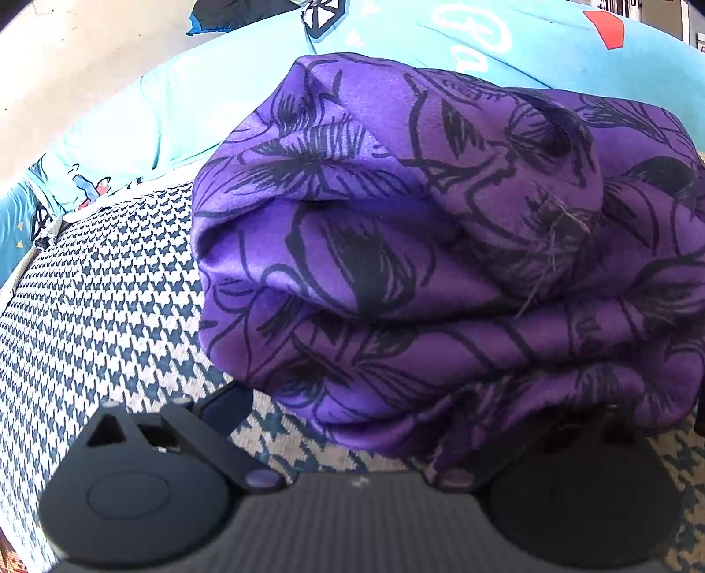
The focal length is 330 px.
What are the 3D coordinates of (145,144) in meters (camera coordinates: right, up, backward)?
(-0.317, 0.237, -0.367)

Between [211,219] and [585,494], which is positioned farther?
[211,219]

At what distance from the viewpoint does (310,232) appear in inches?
3.98

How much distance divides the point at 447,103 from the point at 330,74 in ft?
0.17

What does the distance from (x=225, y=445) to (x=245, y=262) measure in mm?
60

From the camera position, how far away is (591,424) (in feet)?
0.23

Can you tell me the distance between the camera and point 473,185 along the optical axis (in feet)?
0.29

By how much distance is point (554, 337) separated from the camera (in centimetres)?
8.6

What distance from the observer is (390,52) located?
26.2 cm

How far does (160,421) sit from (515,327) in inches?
4.35

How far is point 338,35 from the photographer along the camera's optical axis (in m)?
0.26

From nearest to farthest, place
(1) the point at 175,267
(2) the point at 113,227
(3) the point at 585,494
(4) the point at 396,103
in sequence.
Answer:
(3) the point at 585,494
(4) the point at 396,103
(1) the point at 175,267
(2) the point at 113,227

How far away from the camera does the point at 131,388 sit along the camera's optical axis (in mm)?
186

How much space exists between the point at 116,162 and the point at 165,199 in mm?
190

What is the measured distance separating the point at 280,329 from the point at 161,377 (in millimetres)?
137

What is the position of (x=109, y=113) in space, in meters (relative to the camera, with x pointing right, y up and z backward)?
(-0.399, 0.304, -0.339)

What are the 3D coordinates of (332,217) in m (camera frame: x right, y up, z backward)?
(-0.009, 0.028, -0.104)

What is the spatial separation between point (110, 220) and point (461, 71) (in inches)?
19.38

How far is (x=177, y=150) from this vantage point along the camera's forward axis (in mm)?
371

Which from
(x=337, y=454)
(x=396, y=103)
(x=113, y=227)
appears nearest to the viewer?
(x=396, y=103)

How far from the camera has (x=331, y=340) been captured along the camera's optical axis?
10.5 cm

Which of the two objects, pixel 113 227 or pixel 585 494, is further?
pixel 113 227

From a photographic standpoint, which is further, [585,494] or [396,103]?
[396,103]
